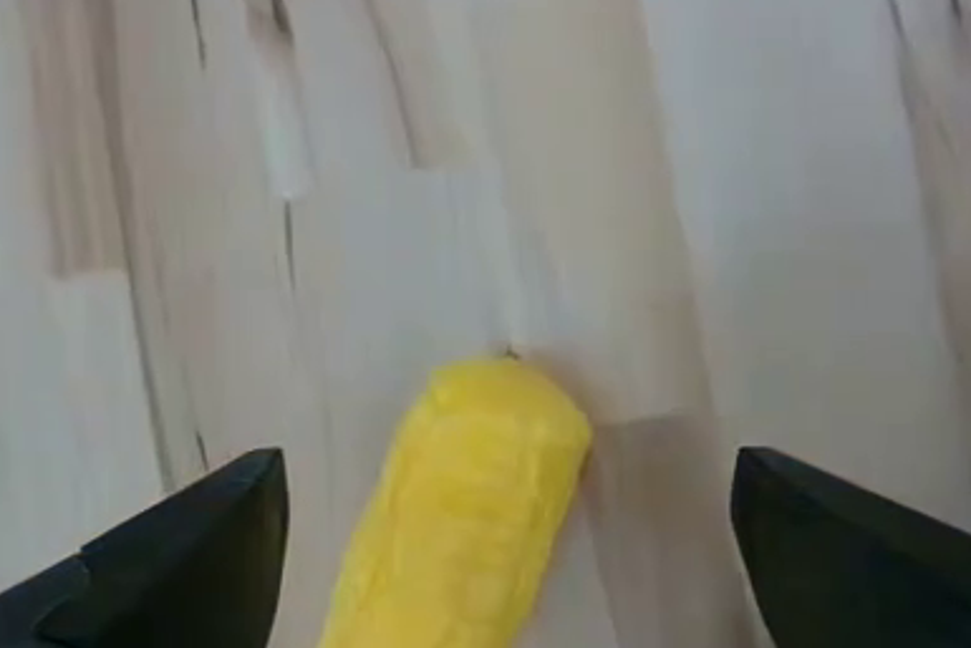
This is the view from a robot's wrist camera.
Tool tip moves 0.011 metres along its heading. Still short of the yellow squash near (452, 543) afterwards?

yes

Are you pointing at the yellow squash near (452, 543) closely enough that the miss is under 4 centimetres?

yes

